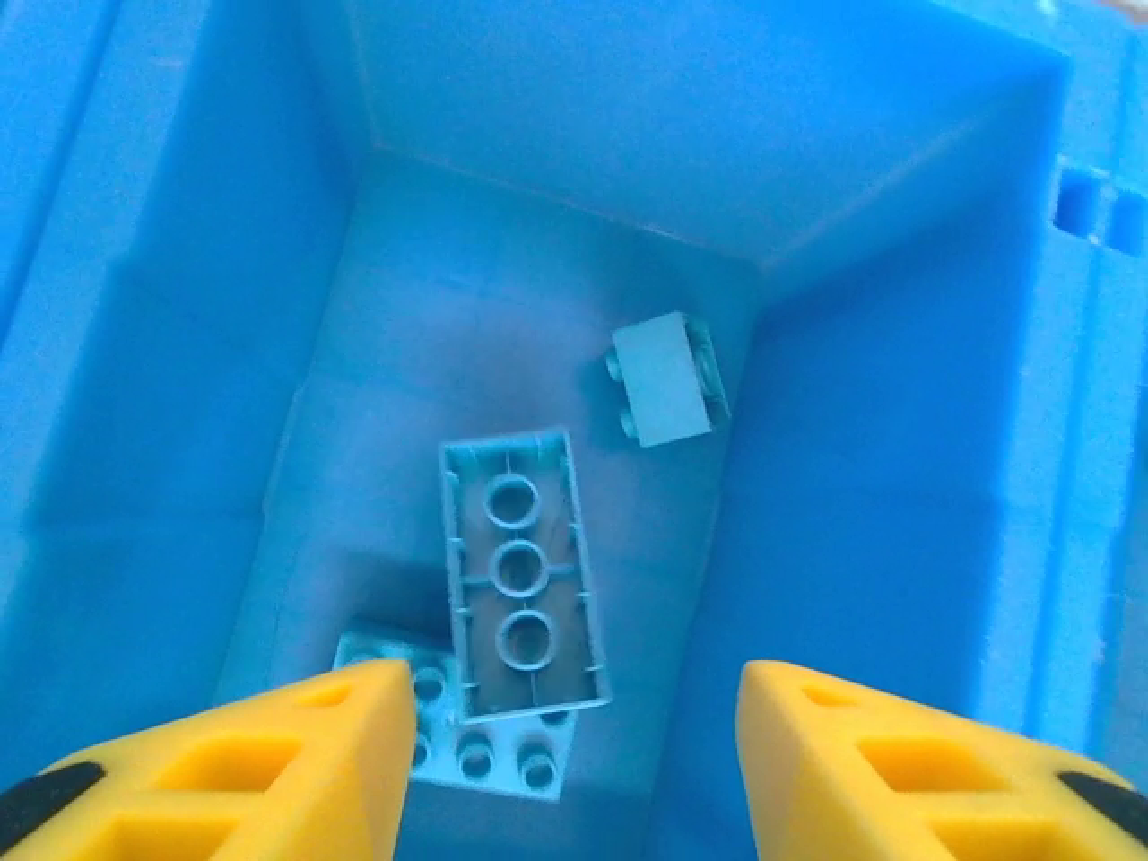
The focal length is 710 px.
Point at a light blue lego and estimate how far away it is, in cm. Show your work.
Position in the image: (524, 619)
Edge pixels: (499, 438), (536, 712)
Apparent size = sqrt((536 - 499)^2 + (712 - 438)^2) = 276 px
Actual size: about 6.7 cm
Distance = focal length * actual size / apparent size = 710 * 6.7 / 276 = 17.2 cm
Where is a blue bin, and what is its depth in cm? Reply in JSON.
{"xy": [320, 241], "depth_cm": 17.4}
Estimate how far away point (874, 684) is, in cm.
12.8
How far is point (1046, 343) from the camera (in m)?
0.114
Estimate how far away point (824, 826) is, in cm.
6.5
